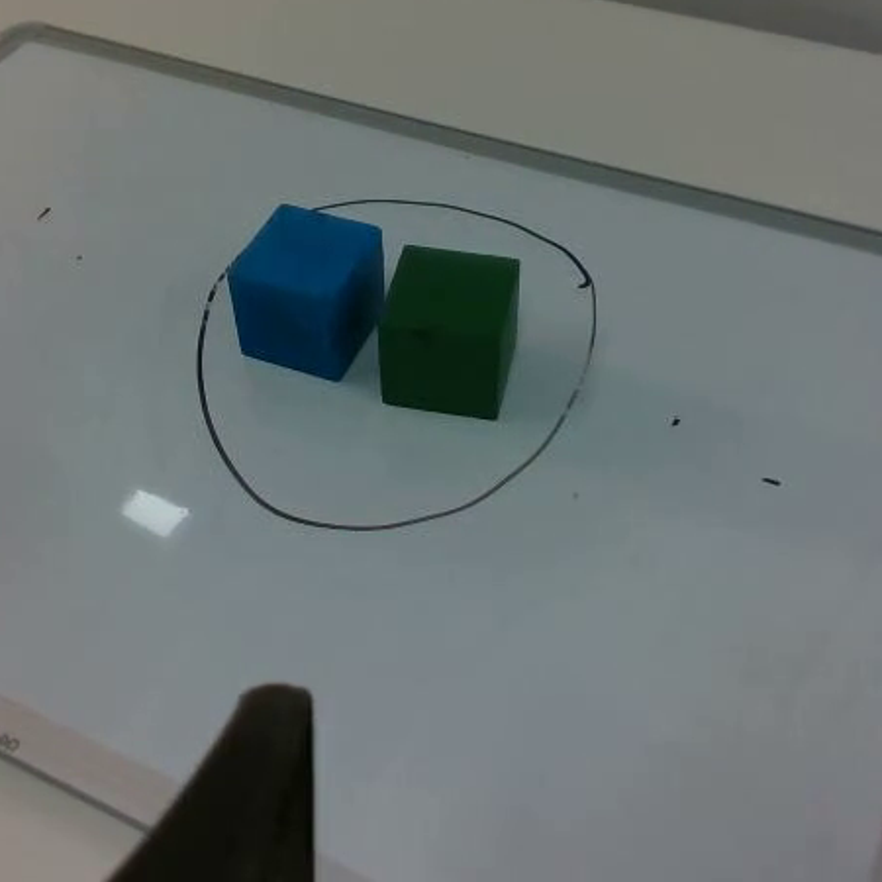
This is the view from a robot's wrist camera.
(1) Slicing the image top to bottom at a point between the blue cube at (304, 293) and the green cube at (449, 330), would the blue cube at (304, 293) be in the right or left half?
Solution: left
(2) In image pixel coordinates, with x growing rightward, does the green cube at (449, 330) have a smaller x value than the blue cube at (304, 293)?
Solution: no
